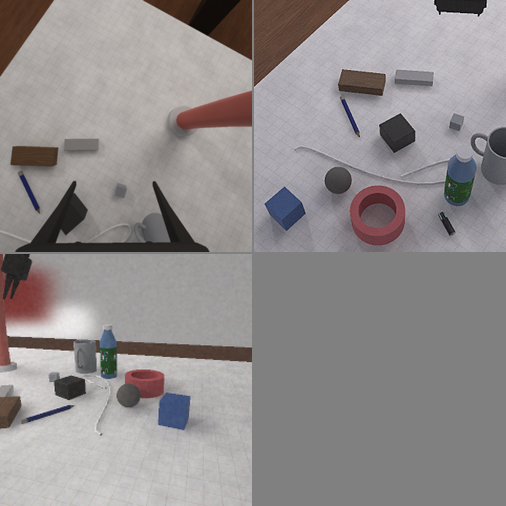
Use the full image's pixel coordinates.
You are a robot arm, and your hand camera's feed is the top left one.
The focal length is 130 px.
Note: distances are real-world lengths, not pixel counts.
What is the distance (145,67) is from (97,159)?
1.038 feet

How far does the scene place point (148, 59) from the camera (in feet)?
1.349

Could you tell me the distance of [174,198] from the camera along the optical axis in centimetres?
37.9

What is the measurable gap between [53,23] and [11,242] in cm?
63.9

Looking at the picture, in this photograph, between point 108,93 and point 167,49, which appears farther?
point 167,49

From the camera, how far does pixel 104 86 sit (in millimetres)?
388

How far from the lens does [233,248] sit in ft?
1.257

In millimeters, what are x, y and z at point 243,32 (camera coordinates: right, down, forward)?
(1036, -826, 1201)

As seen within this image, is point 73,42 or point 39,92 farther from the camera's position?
point 73,42

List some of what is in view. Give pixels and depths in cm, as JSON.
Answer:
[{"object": "cube", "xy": [121, 190], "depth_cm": 34.0}, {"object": "pen", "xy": [28, 191], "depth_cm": 33.0}, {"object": "block", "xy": [81, 144], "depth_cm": 34.7}, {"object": "mug", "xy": [152, 229], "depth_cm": 31.2}]

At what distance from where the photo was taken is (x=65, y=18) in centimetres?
39.5

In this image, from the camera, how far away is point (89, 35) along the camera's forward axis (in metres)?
0.398

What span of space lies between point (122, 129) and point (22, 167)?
0.983 ft

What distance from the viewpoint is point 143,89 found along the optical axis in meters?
0.400

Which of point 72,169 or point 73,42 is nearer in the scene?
point 72,169

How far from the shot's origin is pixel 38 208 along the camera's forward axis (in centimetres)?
33.0

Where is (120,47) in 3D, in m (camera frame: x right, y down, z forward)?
(-0.021, -0.247, 0.405)

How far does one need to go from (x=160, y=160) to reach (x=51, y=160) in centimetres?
30.4
